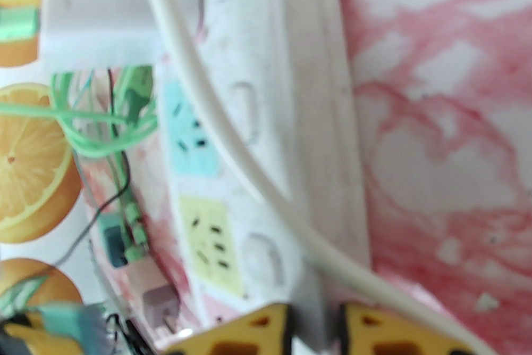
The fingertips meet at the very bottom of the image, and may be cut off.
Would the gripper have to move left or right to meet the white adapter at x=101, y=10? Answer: Left, no doubt.
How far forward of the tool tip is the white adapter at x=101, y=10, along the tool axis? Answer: Still 0.027 m.
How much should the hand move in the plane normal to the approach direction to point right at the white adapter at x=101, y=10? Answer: Move 0.061 m left and 0.082 m up.
